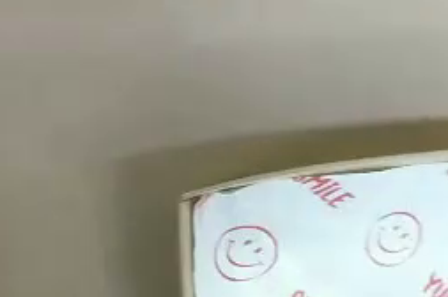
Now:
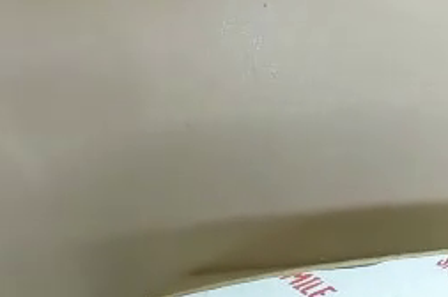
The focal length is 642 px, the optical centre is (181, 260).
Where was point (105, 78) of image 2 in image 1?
[161, 0]
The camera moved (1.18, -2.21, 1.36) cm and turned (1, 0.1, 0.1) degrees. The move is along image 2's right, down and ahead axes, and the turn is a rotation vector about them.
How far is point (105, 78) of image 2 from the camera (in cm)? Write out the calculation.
Same point in image 1: (161, 0)
Lens distortion: too large to triangulate
Depth by eye ≈ 14.3 cm
